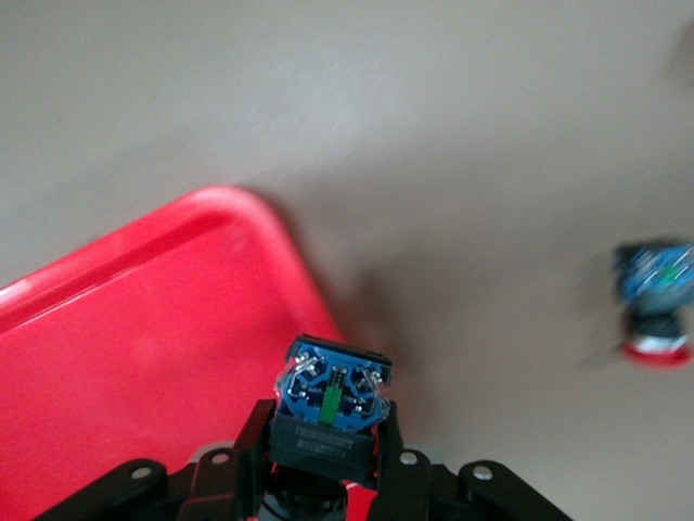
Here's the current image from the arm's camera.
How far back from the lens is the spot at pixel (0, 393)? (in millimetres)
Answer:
293
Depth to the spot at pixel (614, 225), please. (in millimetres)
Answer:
270
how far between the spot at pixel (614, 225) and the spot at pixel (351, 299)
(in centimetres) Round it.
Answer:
18
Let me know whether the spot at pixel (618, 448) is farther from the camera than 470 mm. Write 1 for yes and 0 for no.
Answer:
0
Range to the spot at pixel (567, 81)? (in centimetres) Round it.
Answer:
25
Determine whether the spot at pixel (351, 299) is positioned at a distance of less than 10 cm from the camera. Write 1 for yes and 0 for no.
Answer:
0
